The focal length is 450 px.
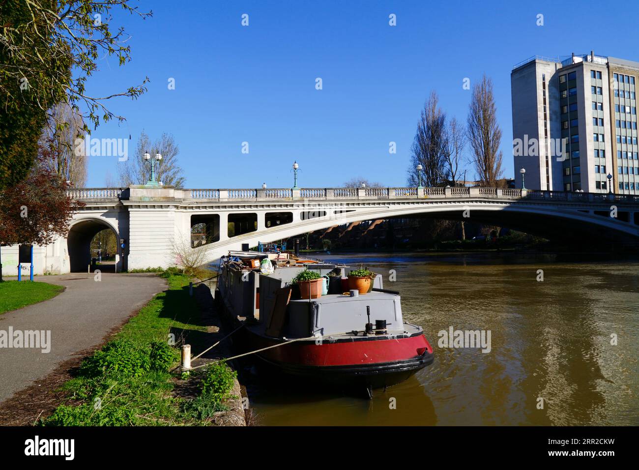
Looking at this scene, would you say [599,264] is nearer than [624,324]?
No

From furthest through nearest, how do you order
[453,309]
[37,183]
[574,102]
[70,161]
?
1. [574,102]
2. [70,161]
3. [37,183]
4. [453,309]

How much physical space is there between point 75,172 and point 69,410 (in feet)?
132

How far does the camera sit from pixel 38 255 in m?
28.0

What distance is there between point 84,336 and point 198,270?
1874cm

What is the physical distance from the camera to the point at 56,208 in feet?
65.1

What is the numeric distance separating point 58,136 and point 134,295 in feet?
33.5

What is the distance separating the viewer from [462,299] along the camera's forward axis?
19.2 meters

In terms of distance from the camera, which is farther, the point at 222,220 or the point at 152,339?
the point at 222,220

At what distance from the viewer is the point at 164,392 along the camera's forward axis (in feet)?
20.4

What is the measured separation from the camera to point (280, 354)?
8.07 m

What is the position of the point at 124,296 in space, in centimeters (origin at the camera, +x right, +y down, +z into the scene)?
(-708, 222, 1622)

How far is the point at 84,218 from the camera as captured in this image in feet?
94.8

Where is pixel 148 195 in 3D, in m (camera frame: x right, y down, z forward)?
(-11.21, -2.60, 29.30)

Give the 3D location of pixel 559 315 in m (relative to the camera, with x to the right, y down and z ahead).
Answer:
(8.16, 2.74, 15.20)

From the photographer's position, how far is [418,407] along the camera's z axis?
744 cm

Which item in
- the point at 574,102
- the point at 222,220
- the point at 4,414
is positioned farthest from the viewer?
the point at 574,102

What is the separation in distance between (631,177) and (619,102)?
1167 centimetres

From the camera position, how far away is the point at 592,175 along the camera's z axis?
6594cm

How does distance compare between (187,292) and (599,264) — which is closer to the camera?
(187,292)

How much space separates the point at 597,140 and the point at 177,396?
76.8 m

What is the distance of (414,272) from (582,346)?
831 inches

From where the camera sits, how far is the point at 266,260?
10.6 m
